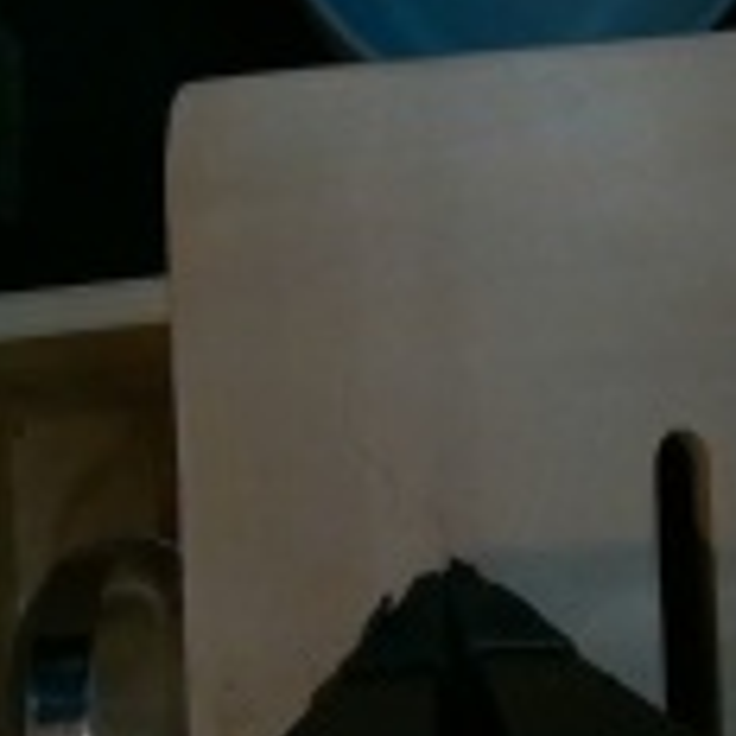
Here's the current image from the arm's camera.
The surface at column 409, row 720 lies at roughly 10 cm from the camera.
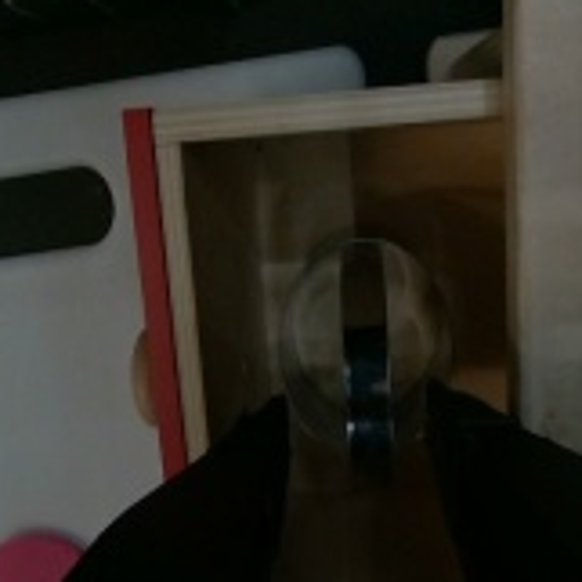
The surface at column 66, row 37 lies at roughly 21 cm from the camera.
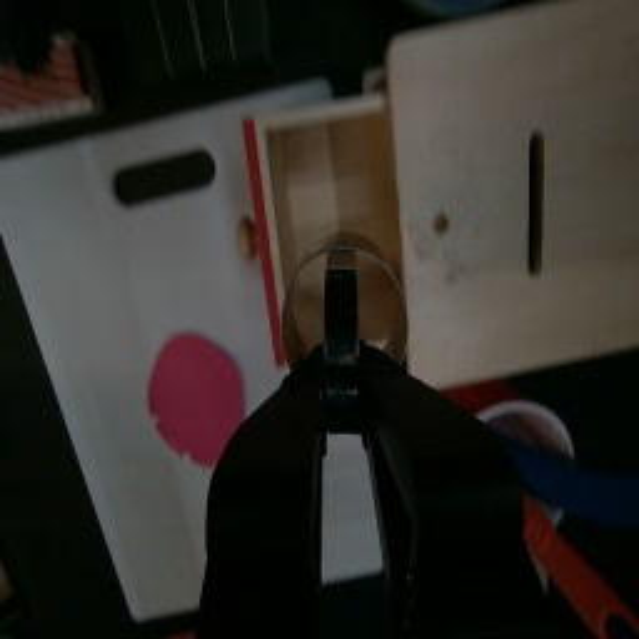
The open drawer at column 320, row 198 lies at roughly 30 cm from the camera.
